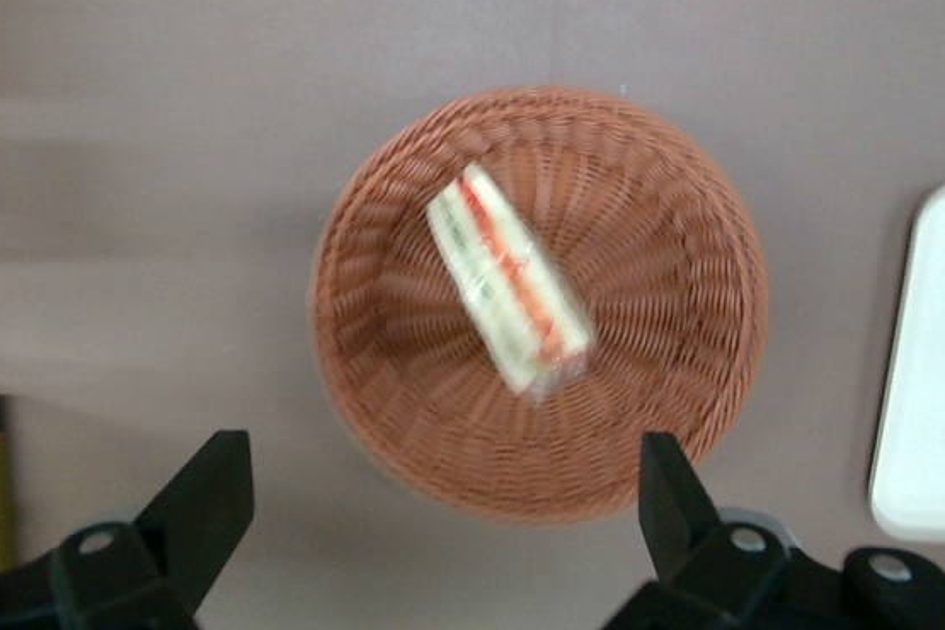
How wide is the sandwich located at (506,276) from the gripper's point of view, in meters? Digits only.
0.056
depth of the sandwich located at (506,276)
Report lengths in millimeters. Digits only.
380
